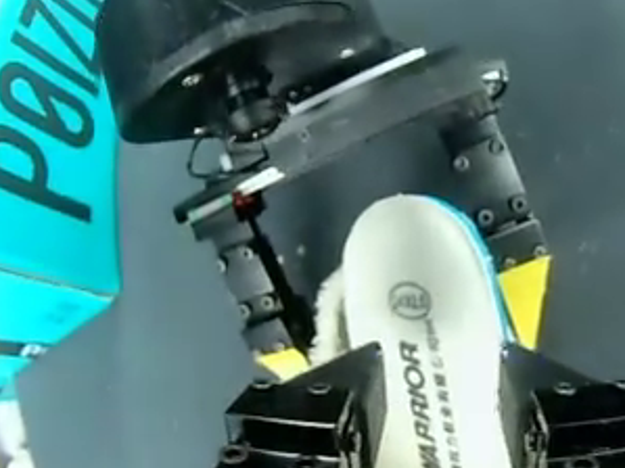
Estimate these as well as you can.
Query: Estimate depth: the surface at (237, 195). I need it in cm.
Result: approximately 17.1 centimetres
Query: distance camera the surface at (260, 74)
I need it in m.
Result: approximately 0.103 metres
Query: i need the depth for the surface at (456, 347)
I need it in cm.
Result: approximately 12.3 centimetres
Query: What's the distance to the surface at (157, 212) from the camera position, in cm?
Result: approximately 29.7 centimetres
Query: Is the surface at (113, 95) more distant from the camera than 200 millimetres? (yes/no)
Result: no
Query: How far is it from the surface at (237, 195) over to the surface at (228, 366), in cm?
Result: approximately 11.1 centimetres
